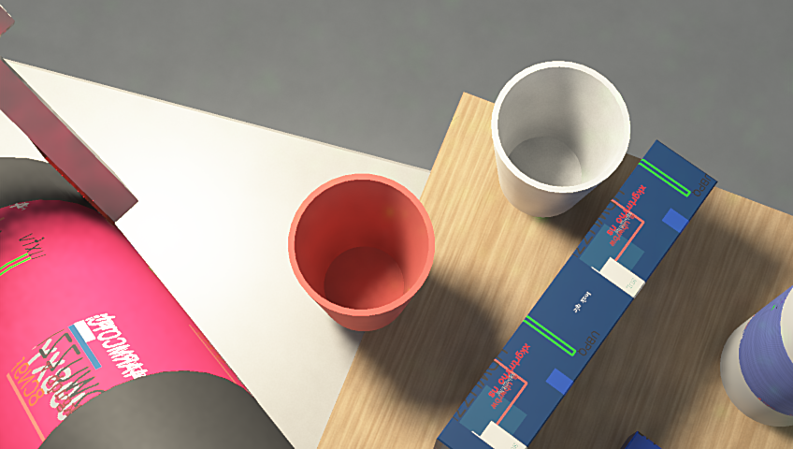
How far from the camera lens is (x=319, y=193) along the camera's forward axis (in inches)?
25.80

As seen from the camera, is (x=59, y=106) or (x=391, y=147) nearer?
(x=59, y=106)

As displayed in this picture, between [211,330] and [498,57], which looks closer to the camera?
[211,330]

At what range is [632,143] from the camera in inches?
57.47

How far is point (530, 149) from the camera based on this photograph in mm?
756

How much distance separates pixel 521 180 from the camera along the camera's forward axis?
26.42 inches

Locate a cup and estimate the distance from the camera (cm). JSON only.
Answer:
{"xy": [557, 136], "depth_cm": 75.4}

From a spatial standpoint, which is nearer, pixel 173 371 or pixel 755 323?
pixel 173 371

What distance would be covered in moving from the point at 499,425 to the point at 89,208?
258 millimetres

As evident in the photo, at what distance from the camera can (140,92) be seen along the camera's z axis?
147.0cm

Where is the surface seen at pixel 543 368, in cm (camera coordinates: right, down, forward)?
(7.0, 6.8, 64.6)

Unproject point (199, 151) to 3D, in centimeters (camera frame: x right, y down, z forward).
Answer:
(-11.0, -4.1, 75.8)

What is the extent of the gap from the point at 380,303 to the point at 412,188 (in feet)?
0.225

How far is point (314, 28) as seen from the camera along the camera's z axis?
1492 millimetres

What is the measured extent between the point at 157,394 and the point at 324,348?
0.380m

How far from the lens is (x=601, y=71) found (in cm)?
148.1

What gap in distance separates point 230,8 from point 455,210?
810 mm

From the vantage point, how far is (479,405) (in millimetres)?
641
